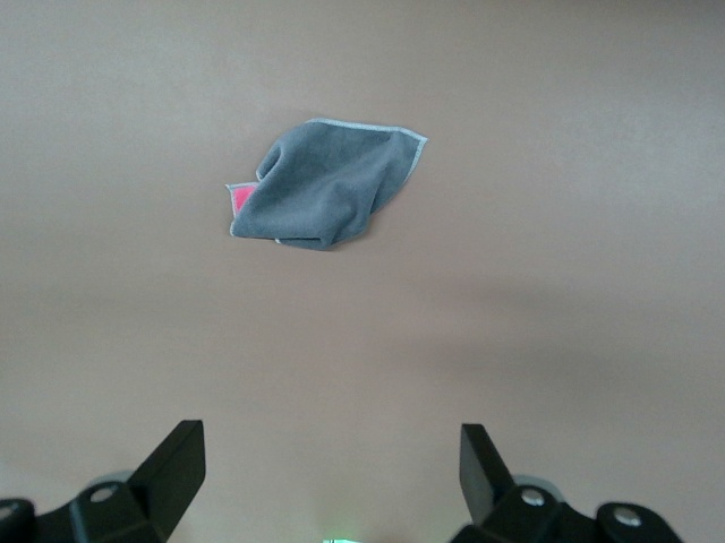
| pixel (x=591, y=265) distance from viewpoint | 22.4 in. |
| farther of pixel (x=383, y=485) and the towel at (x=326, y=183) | Pixel (x=383, y=485). |
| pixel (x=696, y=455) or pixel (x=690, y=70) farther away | Pixel (x=696, y=455). |
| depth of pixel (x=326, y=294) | 23.2 in. |
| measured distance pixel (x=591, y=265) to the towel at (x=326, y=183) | 14.1 in. |
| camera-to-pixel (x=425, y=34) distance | 20.3 in. |
